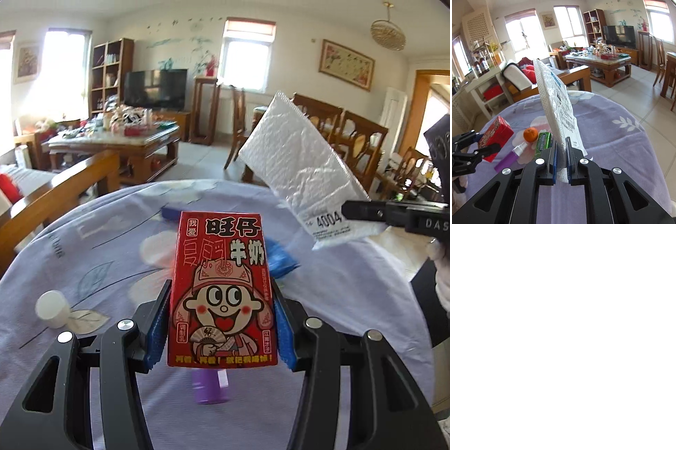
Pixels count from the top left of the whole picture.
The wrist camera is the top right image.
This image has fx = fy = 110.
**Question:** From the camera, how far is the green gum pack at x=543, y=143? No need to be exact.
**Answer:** About 0.22 m

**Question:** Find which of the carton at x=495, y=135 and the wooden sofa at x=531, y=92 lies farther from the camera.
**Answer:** The wooden sofa

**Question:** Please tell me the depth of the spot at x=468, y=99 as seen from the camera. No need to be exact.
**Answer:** About 1.78 m

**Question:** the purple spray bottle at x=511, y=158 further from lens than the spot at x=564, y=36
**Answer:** No

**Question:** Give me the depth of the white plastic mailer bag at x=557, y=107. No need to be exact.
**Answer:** About 0.12 m

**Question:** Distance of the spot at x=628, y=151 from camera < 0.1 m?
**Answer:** No

